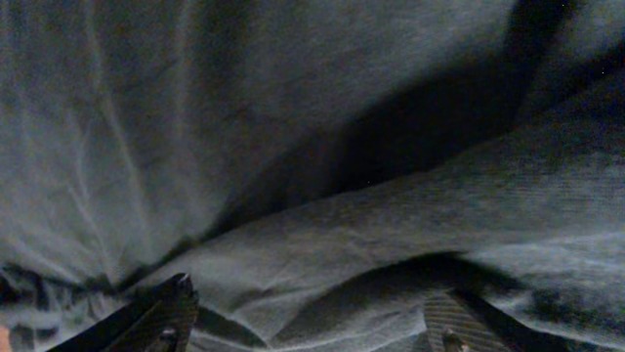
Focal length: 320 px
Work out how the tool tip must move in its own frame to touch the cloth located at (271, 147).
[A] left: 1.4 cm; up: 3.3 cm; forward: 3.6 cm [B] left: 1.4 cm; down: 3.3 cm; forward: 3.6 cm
[A] left: 1.4 cm; up: 3.3 cm; forward: 3.6 cm
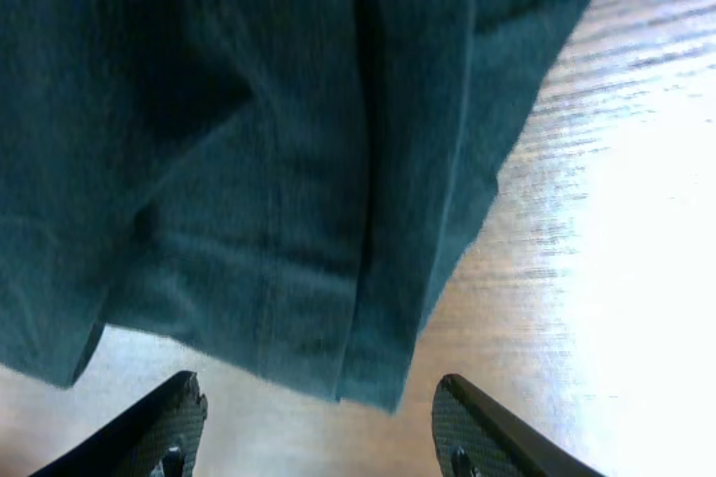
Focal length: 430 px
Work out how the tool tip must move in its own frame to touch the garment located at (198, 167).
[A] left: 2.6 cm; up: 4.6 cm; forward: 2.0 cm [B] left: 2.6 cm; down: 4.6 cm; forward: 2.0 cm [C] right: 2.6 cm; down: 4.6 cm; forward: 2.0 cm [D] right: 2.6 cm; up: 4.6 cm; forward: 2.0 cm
[A] left: 2.6 cm; up: 4.6 cm; forward: 2.0 cm
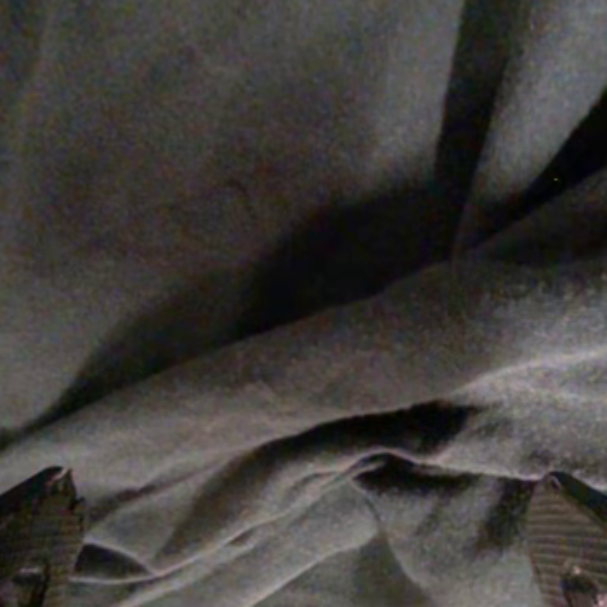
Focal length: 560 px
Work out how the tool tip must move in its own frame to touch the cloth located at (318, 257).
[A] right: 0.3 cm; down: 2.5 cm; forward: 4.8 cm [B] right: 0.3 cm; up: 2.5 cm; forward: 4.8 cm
[B] right: 0.3 cm; up: 2.5 cm; forward: 4.8 cm
